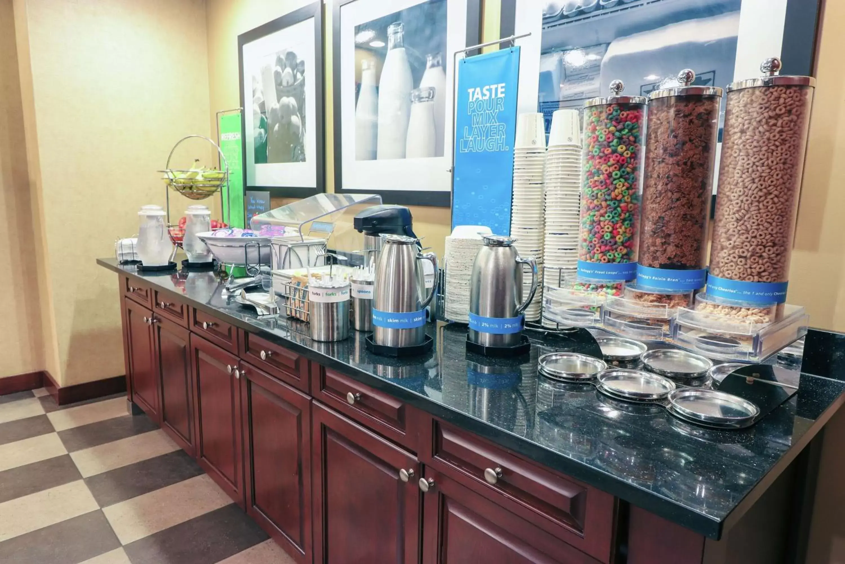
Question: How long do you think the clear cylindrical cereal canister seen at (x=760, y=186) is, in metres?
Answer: 0.46

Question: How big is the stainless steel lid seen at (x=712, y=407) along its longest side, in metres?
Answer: 0.17

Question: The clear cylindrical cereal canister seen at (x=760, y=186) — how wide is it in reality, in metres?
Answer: 0.15

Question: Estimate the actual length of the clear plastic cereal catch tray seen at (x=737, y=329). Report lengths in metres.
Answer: 0.26

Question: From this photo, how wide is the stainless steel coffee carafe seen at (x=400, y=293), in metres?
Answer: 0.14

